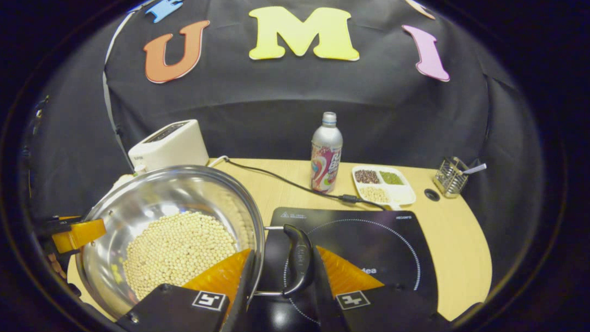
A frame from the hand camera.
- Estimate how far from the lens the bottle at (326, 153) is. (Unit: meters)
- about 0.356 m
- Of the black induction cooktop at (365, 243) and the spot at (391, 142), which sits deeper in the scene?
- the spot at (391, 142)
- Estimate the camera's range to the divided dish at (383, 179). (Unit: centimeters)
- about 43.6 cm
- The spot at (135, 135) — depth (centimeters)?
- about 57.0 cm
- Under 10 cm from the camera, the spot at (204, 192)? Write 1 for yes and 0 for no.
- 0
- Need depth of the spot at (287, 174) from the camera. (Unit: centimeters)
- about 48.9 cm
